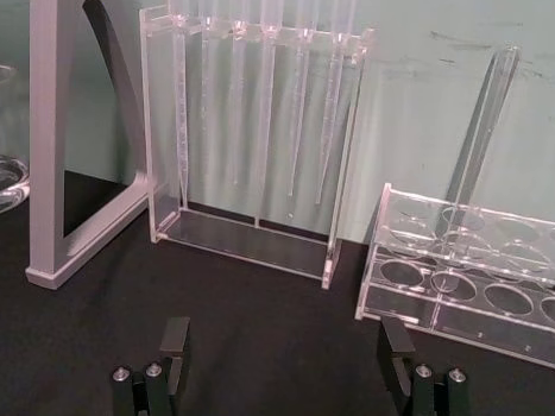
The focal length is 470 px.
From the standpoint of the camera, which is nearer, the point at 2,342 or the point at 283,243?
the point at 2,342

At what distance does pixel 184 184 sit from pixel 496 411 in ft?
0.92

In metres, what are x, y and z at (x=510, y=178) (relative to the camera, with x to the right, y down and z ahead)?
(0.175, -0.022, 0.354)

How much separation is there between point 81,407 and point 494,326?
0.27 m

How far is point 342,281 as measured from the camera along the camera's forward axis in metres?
0.37

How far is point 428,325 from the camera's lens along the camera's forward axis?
13.02 inches

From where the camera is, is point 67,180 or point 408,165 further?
point 67,180

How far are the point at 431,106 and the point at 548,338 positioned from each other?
0.587 ft

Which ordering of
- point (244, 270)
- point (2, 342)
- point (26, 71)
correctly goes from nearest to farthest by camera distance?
point (2, 342) → point (244, 270) → point (26, 71)

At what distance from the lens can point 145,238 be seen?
39.7cm

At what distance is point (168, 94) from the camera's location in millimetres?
354

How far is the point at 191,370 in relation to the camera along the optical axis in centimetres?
28.5

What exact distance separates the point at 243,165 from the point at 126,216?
0.11 meters

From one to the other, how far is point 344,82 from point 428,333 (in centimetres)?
19.0

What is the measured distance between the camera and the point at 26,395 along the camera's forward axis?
0.26 m

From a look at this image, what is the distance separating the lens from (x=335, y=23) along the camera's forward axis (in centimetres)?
31.0

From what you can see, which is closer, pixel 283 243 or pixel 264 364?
pixel 264 364

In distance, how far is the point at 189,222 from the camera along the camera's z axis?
0.42m

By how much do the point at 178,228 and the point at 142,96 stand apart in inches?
4.64

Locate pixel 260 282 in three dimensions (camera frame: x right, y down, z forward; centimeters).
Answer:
(-1.3, 5.6, 36.1)

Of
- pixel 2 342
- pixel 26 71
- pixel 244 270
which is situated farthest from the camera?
pixel 26 71

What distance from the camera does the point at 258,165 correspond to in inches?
15.99

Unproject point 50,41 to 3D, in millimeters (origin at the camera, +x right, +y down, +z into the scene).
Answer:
(-142, -105, 282)
